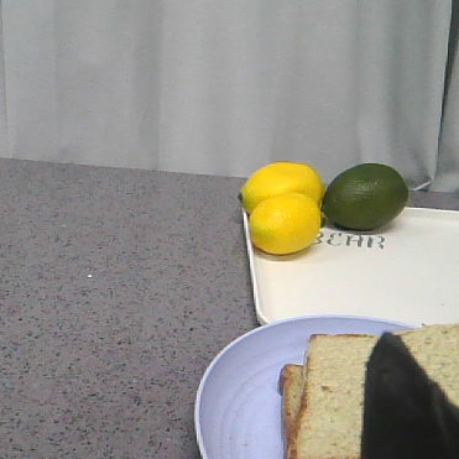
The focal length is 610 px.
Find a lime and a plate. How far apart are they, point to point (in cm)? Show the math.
Lime: pixel (365, 197), depth ≈ 59.9 cm
Plate: pixel (239, 422), depth ≈ 36.3 cm
Offset across the image ≈ 22.0 cm
Depth offset = 59.9 − 36.3 = 23.6 cm
Distance = √(offset across the image² + depth offset²) = √(22.0² + 23.6²) = 32.3 cm
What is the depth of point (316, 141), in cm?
74.3
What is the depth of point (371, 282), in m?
0.539
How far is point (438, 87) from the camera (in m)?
0.695
